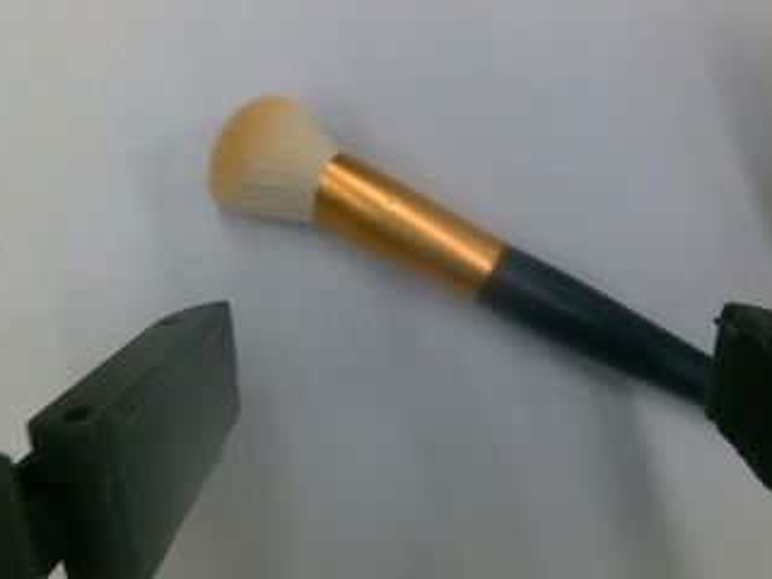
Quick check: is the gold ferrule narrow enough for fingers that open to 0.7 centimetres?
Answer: no
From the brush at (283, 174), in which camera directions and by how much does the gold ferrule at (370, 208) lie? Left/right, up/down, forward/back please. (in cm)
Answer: 2.0 centimetres to the right, 0.8 centimetres down and 0.2 centimetres forward
